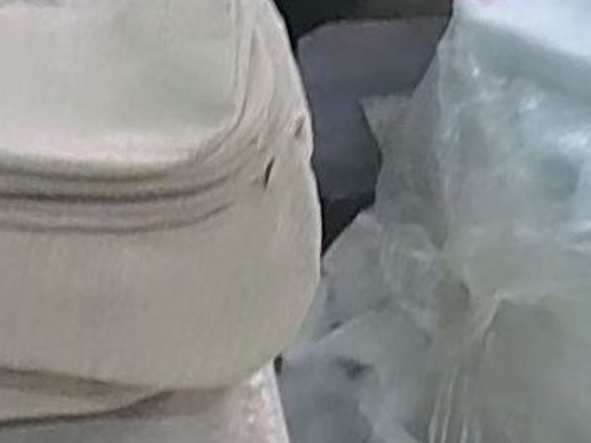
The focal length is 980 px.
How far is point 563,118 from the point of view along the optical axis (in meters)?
1.315

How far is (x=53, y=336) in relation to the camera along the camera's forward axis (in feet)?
2.268

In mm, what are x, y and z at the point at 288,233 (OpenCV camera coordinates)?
(-6, 9, 715)

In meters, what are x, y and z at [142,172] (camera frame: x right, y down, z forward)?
(-0.101, -0.032, 0.640)

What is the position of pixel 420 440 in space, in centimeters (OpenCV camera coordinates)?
(17.2, 30.4, 134.9)

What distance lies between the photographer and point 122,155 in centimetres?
64.0

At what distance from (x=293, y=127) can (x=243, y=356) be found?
17.2 centimetres

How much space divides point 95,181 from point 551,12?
943 millimetres

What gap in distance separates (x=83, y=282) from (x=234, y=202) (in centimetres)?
12.2

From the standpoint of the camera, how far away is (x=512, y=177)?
4.332 feet

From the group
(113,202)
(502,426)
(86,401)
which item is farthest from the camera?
(502,426)

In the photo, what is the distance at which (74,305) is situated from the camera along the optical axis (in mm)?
689

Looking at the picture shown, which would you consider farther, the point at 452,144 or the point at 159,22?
the point at 452,144

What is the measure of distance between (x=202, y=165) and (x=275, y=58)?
4.81 inches

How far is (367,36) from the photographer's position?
104.48 inches

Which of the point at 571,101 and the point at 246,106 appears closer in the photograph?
the point at 246,106

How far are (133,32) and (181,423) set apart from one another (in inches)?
12.44

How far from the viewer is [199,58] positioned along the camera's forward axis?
28.03 inches

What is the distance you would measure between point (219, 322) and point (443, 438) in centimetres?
71.7

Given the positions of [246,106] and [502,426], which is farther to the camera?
[502,426]

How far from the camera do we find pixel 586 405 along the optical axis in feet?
4.033

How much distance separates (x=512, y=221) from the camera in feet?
4.219

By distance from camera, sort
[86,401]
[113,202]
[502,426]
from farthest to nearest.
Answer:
[502,426], [86,401], [113,202]
